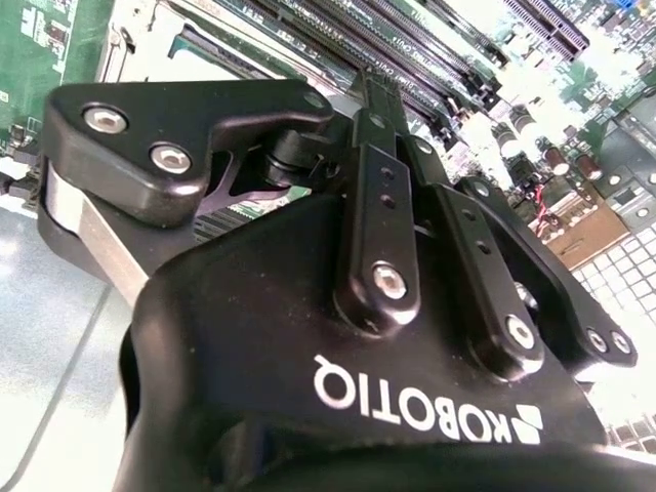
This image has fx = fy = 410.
**Question:** Work out which of the spot at pixel (544,73) and the spot at pixel (218,107) is closer to the camera.
**Answer:** spot at pixel (218,107)

**Question:** Now determine: the spot at pixel (259,59) or the spot at pixel (527,186), which is farther from the camera?
**Answer:** spot at pixel (527,186)

**Question:** What is the distance between the camera and the spot at pixel (460,120) in m?
**Answer:** 0.155

**Question:** Can you tell if the spot at pixel (344,98) is more than 0.1m away from the camera?
**Answer:** yes

**Question:** What's the depth to the spot at pixel (641,238) in m?
**Answer:** 0.161

